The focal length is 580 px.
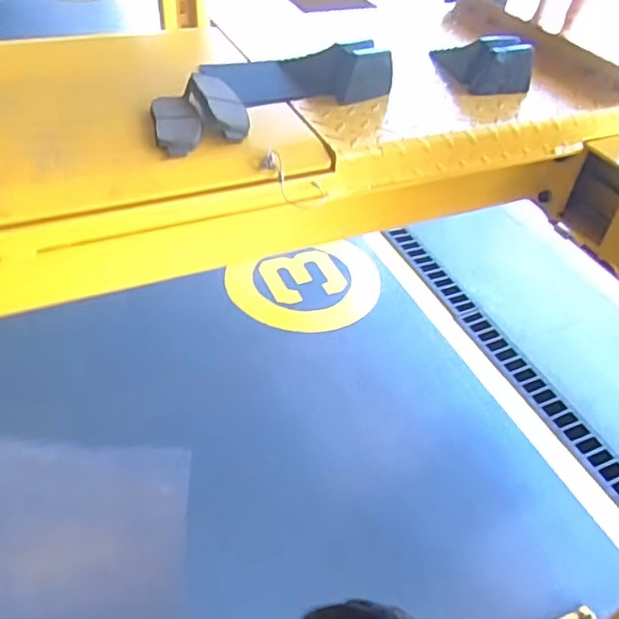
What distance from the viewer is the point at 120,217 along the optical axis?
2.139 ft

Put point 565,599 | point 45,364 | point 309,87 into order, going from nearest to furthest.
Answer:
point 309,87
point 565,599
point 45,364

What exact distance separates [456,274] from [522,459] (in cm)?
87.1

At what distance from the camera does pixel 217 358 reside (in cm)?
200.8

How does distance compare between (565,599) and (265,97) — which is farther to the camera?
(565,599)

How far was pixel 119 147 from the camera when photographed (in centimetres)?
68.3

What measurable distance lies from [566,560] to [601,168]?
1.061 m

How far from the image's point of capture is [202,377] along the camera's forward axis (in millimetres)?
1955

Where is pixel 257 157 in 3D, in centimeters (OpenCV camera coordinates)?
(-6.2, -18.2, 69.7)

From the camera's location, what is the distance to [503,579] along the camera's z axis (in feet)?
4.926

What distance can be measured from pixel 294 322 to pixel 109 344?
2.174 feet

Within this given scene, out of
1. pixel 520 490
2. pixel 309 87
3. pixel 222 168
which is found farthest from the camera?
pixel 520 490

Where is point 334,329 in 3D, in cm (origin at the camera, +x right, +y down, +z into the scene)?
(9.5, 7.5, 217.2)

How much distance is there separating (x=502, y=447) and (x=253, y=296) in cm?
105.9

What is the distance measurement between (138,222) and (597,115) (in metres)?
0.700

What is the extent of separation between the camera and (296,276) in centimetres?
233.0

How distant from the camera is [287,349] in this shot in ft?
6.881

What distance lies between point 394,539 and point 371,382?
0.549m

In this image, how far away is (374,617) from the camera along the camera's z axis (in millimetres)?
510

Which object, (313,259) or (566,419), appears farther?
(313,259)

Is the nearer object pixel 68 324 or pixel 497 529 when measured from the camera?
pixel 497 529

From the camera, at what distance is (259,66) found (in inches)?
36.04

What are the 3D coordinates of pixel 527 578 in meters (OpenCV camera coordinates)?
(0.555, 0.685, 1.488)
